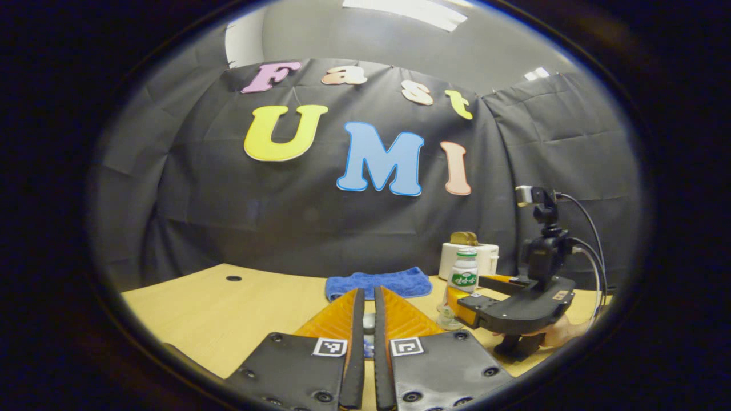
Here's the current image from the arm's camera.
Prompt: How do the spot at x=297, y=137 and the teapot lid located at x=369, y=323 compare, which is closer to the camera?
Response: teapot lid located at x=369, y=323

